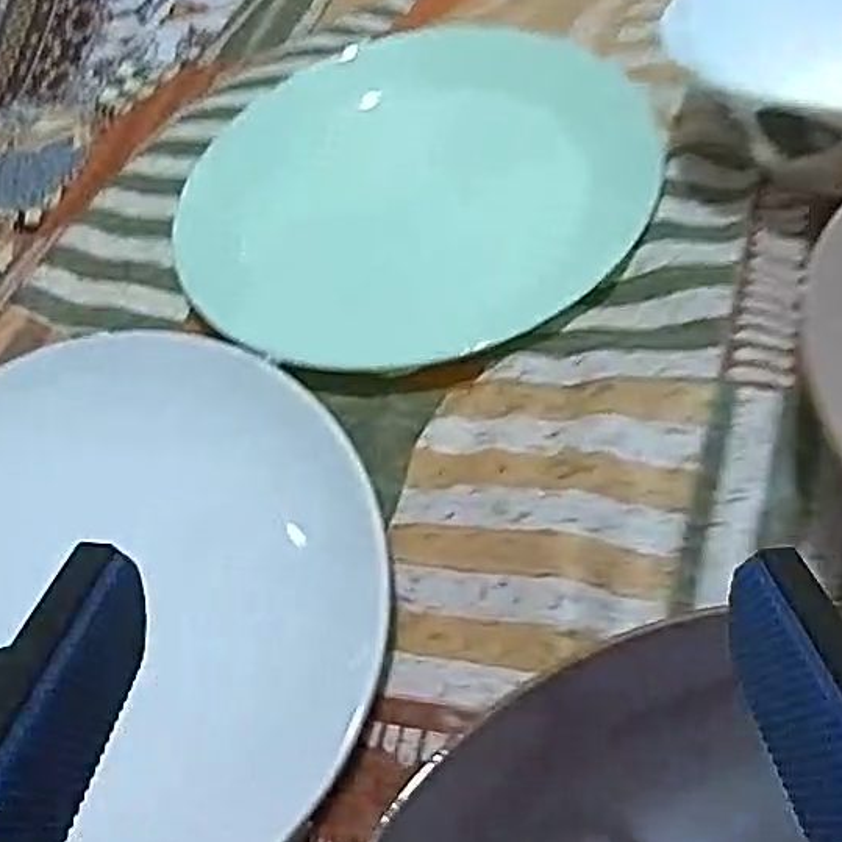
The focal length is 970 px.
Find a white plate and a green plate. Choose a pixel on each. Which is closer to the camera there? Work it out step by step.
White plate: pixel (175, 447), depth ≈ 28.7 cm
Green plate: pixel (419, 200), depth ≈ 35.9 cm
Depths: 28.7 < 35.9
Answer: white plate
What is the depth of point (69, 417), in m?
0.301
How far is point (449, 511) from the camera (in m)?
0.259
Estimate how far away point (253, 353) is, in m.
0.310
